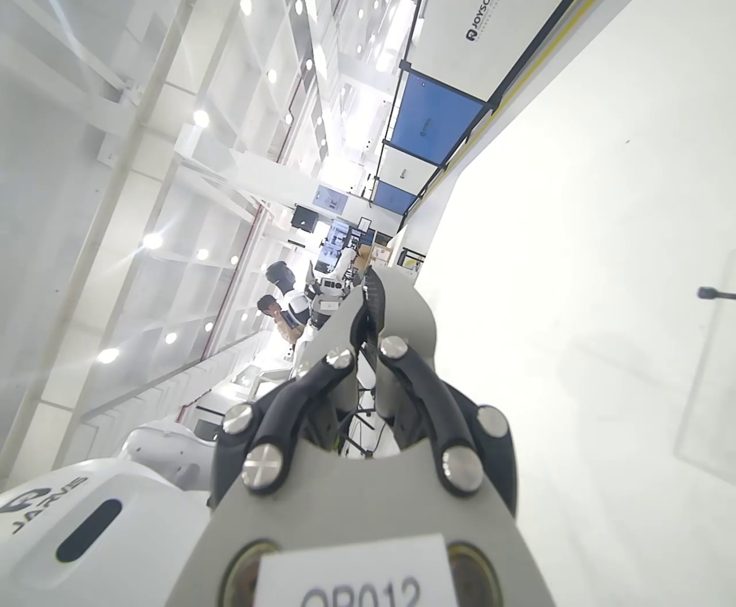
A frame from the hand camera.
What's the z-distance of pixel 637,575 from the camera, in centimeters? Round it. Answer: around 13 centimeters
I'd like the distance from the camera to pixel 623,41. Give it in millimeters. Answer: around 289 millimeters
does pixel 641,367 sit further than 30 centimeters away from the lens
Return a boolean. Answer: false
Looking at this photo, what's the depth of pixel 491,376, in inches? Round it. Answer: around 12 inches
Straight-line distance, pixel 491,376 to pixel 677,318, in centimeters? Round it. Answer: around 17 centimeters
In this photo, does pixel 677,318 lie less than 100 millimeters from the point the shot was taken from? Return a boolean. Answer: false
